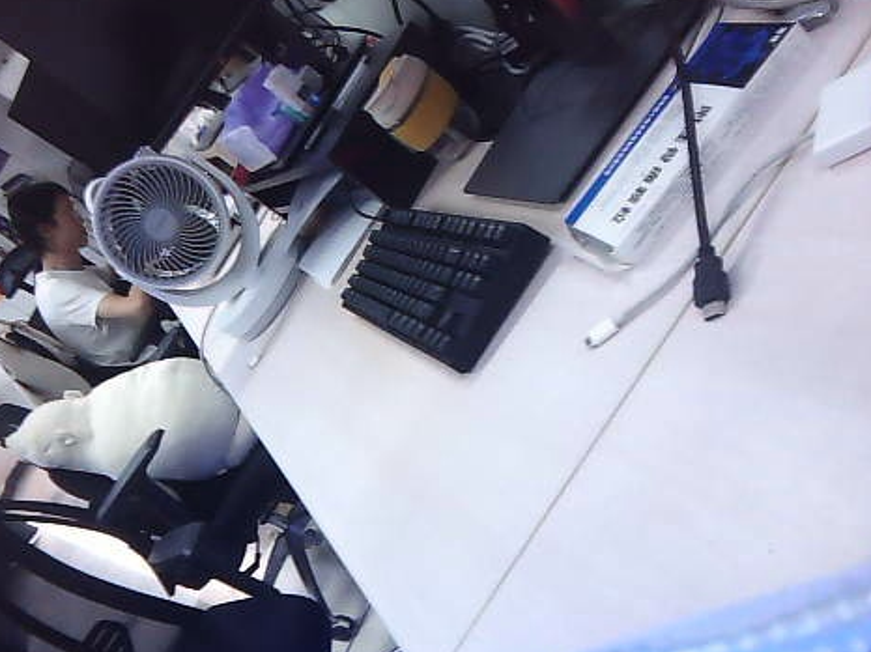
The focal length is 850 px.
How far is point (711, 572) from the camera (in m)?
0.420
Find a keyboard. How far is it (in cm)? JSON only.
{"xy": [440, 277], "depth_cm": 79.9}
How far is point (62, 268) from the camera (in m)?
3.004
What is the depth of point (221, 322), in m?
1.434
